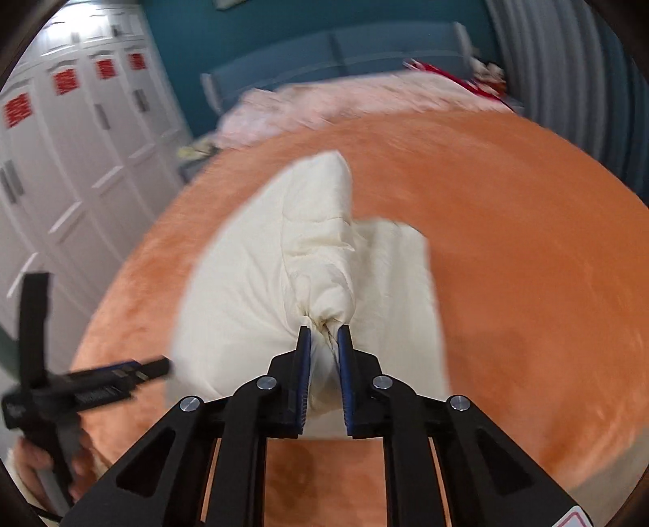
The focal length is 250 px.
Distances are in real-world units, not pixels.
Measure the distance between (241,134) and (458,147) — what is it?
3.799 ft

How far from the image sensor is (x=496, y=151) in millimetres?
541

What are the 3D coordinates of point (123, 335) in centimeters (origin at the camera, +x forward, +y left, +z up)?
(39.4, 43.1, -13.5)

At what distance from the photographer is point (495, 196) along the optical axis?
0.397m

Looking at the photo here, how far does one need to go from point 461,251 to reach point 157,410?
0.501 meters

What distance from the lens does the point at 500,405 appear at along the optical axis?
0.568ft

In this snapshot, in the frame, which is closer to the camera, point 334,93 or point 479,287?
point 479,287

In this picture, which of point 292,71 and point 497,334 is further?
point 292,71

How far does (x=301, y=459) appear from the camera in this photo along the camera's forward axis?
193 millimetres

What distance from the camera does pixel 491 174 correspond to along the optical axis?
1.497 feet

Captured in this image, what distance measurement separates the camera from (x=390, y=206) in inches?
17.84

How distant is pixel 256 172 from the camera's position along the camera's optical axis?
2.705 ft

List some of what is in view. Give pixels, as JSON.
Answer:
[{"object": "teal headboard", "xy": [336, 53]}]

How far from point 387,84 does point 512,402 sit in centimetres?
146.8

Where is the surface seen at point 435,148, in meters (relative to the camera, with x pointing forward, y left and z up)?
(0.619, -0.318, 0.359)

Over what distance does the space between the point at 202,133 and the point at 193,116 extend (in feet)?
0.633

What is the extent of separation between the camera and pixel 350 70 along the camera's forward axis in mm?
1275
